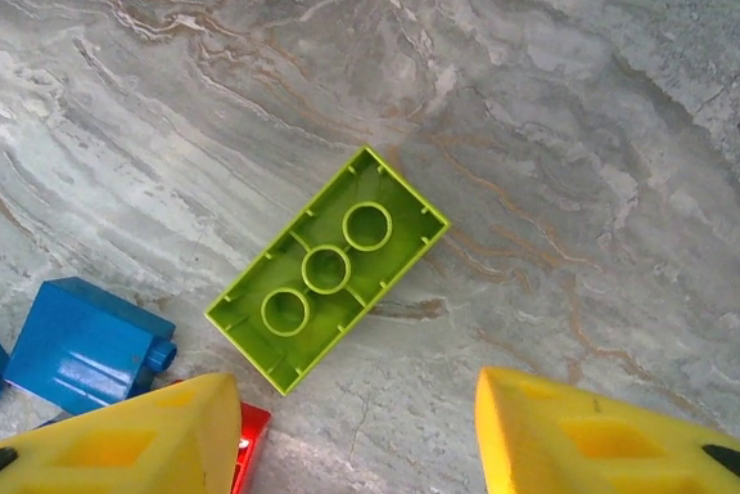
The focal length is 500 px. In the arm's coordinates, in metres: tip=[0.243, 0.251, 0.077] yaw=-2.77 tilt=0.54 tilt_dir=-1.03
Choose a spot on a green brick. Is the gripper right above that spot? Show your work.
Green brick: at (326, 268)
Going straight down, the gripper lands at: (377, 338)
Error right in the picture ≈ -0.012 m
Error up in the picture ≈ 0.022 m
Picture right, in the arm's axes = (cos(yaw), sin(yaw)) = (cos(-2.77), sin(-2.77)) = (-0.932, -0.363)
Picture up, in the arm's axes = (-sin(yaw), cos(yaw)) = (0.363, -0.932)
Move = error right × picture right + error up × picture up = -0.012 × (-0.932, -0.363) + 0.022 × (0.363, -0.932) = (0.019, -0.016) m
New position = tip + move = (0.243, 0.251) + (0.019, -0.016) = (0.262, 0.235) m
Length of the move = √(0.019² + (-0.016)²) = 0.025 m
Lined up (within 0.02 m)? 0.025 ≥ 0.02, so no
